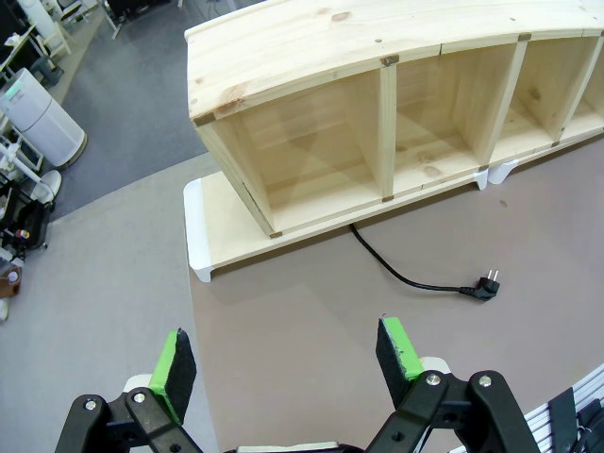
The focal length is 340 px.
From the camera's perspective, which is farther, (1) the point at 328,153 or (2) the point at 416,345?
(1) the point at 328,153

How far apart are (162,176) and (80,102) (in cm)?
133.4

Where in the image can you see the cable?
(404, 278)

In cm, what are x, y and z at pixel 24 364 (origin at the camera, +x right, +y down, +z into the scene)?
(-129.1, 61.9, 112.1)

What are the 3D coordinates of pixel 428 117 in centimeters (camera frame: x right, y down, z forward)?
(23.6, -21.1, 58.1)

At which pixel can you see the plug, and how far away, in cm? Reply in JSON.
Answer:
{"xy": [483, 286], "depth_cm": 47.7}

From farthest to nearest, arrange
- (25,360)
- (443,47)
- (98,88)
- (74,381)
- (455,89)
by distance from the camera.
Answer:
(98,88) → (25,360) → (74,381) → (455,89) → (443,47)

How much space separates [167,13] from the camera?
2.37 metres

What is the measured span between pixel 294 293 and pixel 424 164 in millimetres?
307

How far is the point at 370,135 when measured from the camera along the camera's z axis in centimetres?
46.4

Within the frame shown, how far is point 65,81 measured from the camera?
7.418 feet

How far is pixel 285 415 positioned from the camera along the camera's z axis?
478mm

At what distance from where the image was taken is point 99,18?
290.9 centimetres

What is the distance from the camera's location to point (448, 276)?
0.52 meters

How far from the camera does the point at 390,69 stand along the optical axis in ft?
1.04

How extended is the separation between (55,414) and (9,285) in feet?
2.40

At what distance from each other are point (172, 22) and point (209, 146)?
2.63 meters

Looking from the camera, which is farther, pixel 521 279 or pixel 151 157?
pixel 151 157

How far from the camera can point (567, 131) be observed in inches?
20.29
